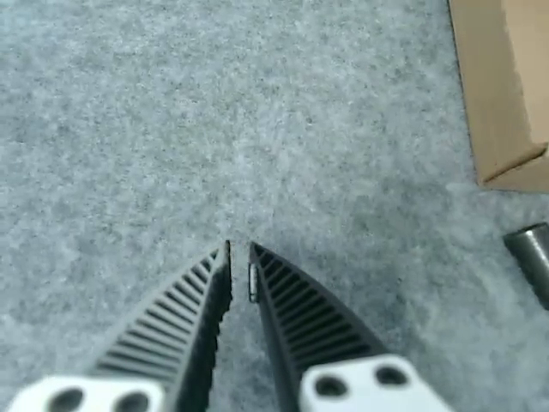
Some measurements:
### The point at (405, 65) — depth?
around 19.0 cm

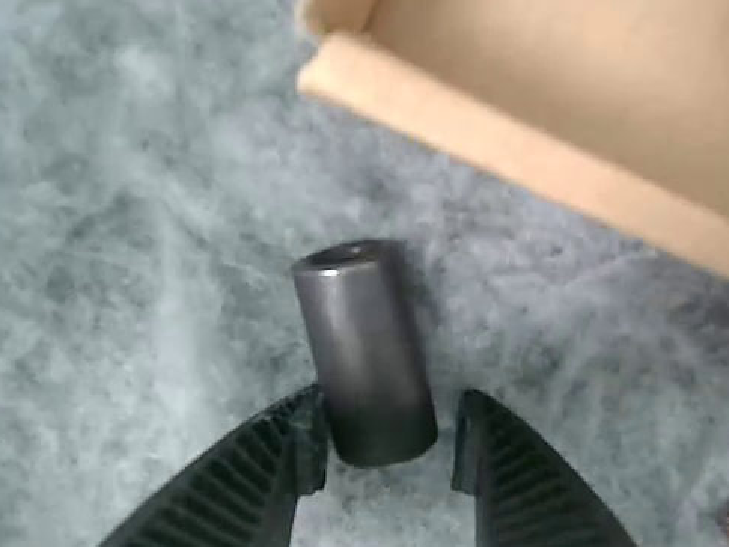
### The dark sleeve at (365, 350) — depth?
around 11.4 cm

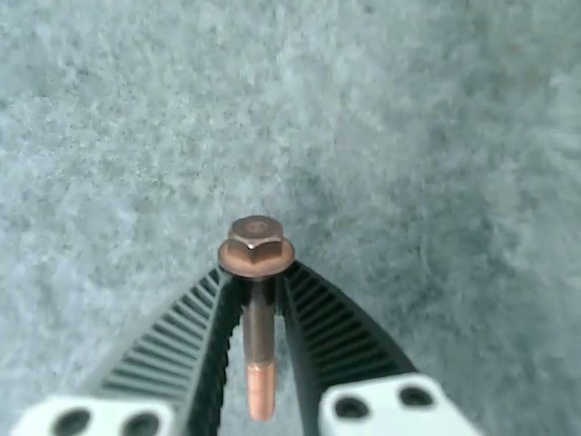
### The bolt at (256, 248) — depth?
around 11.1 cm

